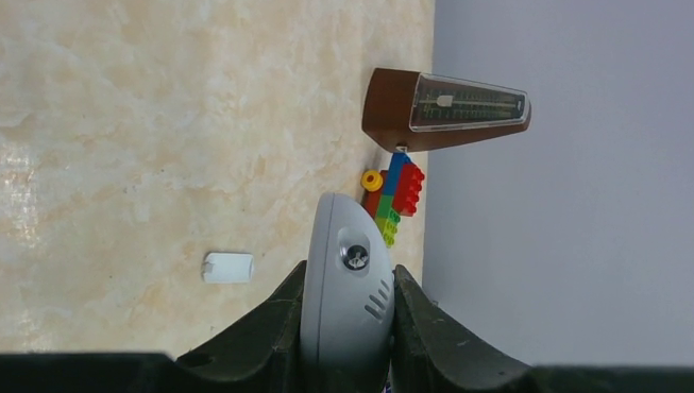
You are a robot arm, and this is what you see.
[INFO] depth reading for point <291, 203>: 19.9 inches
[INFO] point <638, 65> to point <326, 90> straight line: 19.5 inches
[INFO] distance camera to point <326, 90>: 21.4 inches
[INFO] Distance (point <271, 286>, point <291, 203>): 3.6 inches
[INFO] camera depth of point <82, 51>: 12.1 inches
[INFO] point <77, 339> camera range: 12.4 inches
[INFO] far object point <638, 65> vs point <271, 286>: point <638, 65>
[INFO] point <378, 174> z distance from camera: 24.4 inches
